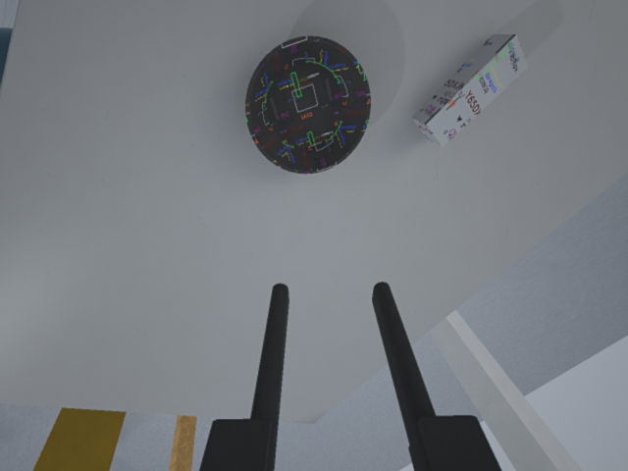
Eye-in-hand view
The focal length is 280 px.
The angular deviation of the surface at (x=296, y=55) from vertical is 35 deg.
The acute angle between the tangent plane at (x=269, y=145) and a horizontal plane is 56 deg.
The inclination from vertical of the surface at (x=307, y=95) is 90 deg.
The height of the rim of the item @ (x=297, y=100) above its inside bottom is 2.8 centimeters.
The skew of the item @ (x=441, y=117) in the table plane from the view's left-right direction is 46 deg.
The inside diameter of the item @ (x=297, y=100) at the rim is 12.7 centimeters.
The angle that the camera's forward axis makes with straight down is 38 deg.
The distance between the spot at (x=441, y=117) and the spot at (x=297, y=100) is 16.9 centimeters.
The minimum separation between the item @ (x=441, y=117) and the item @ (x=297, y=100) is 7.1 centimeters.
